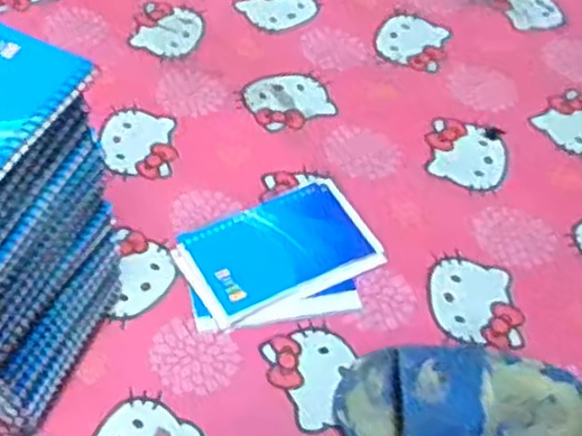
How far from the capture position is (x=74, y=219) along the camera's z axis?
47.4cm

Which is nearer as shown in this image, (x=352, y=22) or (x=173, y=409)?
(x=173, y=409)

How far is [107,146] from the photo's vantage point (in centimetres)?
71.4

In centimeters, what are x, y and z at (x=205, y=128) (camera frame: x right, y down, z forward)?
(-8.1, -8.4, 74.5)

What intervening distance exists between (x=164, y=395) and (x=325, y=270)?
0.159m

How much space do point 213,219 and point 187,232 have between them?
0.098 ft

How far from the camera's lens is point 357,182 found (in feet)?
2.354

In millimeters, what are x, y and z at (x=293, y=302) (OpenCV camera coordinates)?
(0, 65, 619)

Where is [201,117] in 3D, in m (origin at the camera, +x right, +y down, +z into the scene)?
(-0.086, -0.096, 0.754)

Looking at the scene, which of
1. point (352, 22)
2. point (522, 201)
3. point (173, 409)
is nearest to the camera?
point (173, 409)

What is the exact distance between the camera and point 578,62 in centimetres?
85.7

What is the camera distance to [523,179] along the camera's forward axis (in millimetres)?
750

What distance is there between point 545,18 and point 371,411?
0.509 m

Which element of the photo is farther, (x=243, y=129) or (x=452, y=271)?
(x=243, y=129)

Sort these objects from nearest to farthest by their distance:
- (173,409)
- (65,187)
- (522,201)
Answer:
(65,187) → (173,409) → (522,201)

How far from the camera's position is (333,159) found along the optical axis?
735 mm

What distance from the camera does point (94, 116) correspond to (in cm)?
73.4

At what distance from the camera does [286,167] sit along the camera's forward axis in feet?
2.380

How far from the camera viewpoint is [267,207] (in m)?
0.677

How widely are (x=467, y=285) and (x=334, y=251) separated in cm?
11.1

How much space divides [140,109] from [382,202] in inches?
9.53

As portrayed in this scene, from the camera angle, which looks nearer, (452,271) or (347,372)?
(347,372)

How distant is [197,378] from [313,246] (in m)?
0.144
